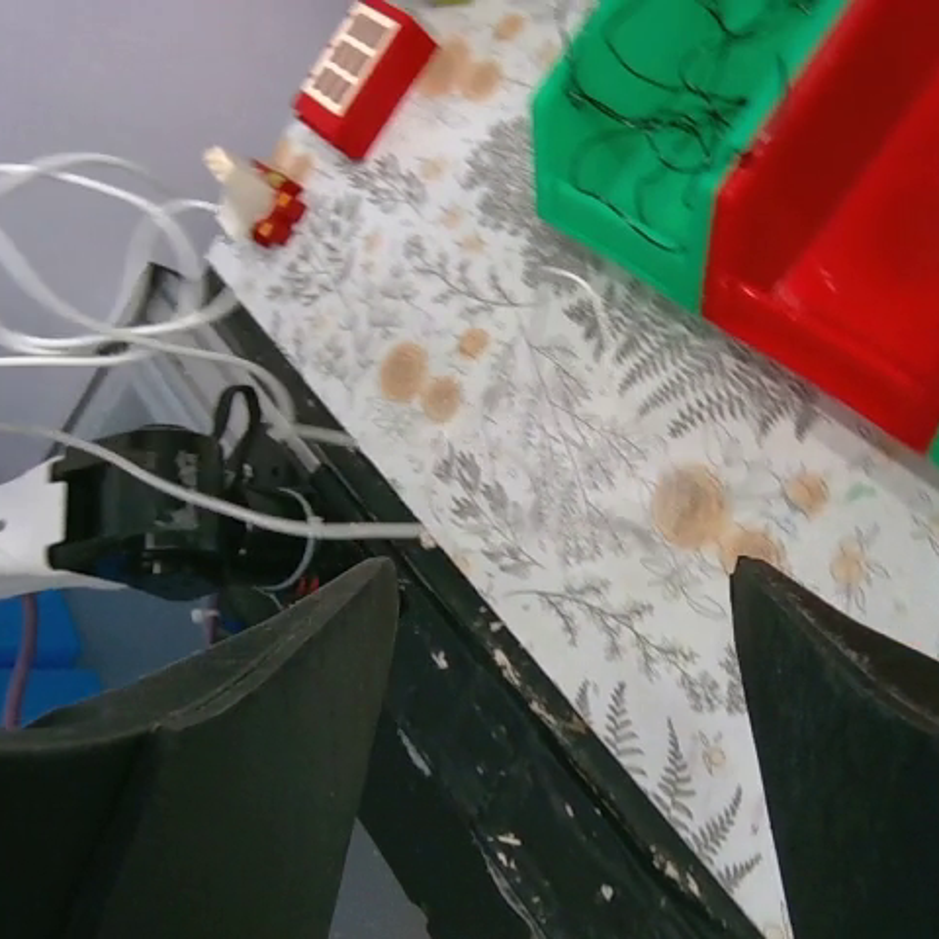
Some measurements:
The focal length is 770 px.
Only counting the approach direction, the green tray at (654,38) is forward of the fingertip plane by 0.33 metres.
To line the gripper up with the green tray at (654,38), it needs to move 0.04 metres to the right.
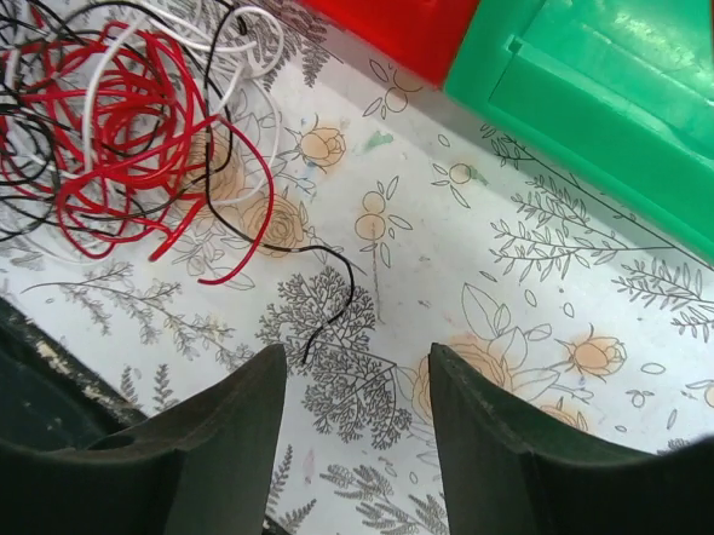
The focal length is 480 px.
Only counting the approach direction, the green tray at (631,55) is forward of the fingertip plane by 0.10 metres.
To line the gripper up with the green tray, it needs to move 0.10 metres to the right.
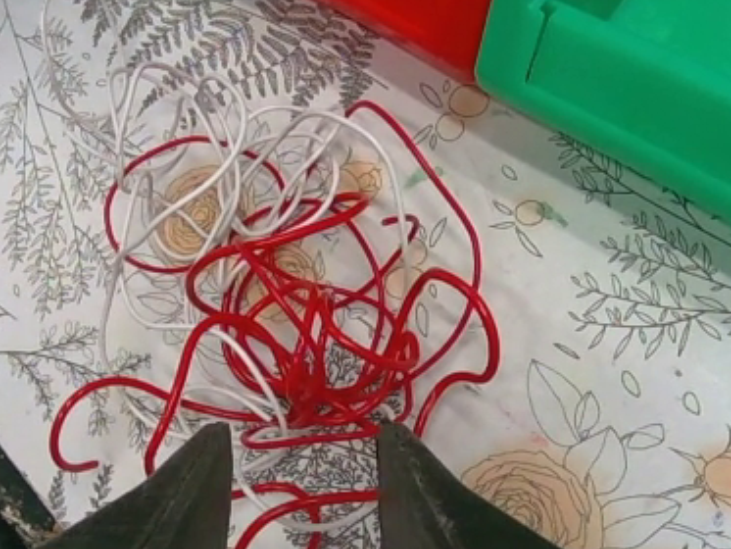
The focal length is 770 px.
Only counting the approach direction, the green tray at (620,40) is forward of the fingertip plane by 0.09 metres.
To line the gripper up with the green tray at (620,40), it needs to move 0.07 metres to the right.
